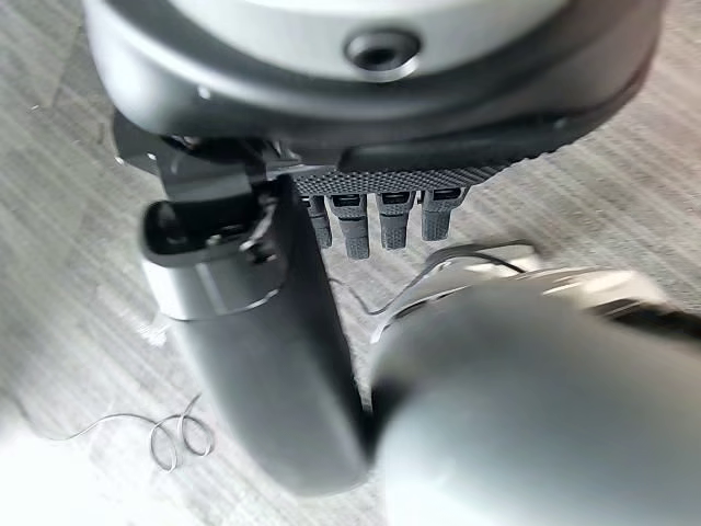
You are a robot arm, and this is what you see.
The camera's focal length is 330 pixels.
Which object, point (426, 501) or point (444, 180), has more distance to the camera?
Point (444, 180)
is point (601, 414) nearer to camera compared to point (145, 190)
Answer yes or no.
Yes
Find the distance between point (101, 320) and the camera.
About 79.2 centimeters
what depth is point (588, 376) at
About 7.4 centimeters
